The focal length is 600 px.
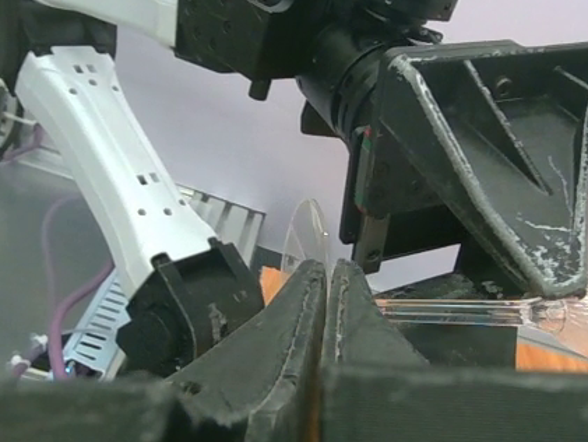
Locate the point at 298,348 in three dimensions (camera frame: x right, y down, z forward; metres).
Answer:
(0.001, 0.019, 0.092)

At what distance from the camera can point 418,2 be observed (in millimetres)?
253

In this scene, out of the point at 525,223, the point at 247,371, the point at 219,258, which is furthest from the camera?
the point at 219,258

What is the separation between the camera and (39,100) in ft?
1.50

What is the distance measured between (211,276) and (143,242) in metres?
0.05

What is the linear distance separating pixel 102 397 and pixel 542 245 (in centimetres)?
12.3

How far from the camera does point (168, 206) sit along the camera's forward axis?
43.8 cm

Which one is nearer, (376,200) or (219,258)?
(376,200)

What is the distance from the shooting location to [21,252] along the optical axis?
1.929 ft

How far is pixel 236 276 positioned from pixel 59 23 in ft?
0.76

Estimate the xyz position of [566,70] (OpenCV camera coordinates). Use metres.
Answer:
(0.089, -0.049, 0.187)

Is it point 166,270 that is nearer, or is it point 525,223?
point 525,223

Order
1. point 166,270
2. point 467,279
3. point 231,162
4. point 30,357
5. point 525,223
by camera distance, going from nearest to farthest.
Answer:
point 525,223
point 467,279
point 166,270
point 30,357
point 231,162

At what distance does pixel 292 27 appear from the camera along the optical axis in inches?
11.30

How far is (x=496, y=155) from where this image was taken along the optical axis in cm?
16.0

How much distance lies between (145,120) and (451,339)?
0.59m

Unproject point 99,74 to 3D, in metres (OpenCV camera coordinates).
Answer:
(-0.147, -0.112, 0.467)

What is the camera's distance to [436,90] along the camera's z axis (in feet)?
0.56

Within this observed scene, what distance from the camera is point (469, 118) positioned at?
6.65 inches

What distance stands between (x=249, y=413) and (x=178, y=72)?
664 mm

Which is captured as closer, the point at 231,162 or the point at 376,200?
the point at 376,200

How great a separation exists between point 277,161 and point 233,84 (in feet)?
0.34

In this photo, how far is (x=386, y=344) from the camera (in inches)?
3.61
